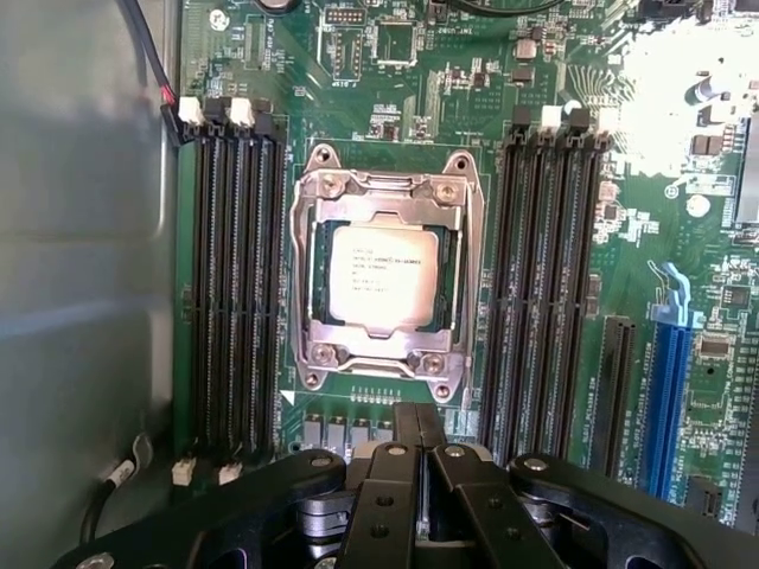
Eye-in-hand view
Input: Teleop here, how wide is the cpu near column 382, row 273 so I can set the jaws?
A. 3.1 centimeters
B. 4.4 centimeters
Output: B.
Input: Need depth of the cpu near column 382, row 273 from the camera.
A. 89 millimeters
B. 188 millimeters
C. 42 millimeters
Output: B.
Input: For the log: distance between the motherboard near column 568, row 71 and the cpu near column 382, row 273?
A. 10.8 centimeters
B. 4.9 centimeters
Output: A.
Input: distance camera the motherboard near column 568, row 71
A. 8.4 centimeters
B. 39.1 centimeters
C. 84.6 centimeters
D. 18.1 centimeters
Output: D.
